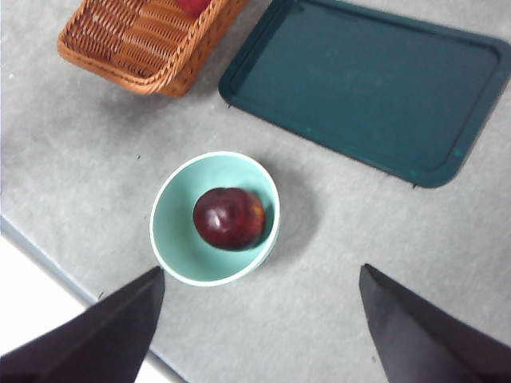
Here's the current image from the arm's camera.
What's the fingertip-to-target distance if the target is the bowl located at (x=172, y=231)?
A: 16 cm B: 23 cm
B
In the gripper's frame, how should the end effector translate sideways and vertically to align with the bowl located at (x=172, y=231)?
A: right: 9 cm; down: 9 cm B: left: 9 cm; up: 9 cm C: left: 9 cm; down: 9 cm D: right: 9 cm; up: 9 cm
C
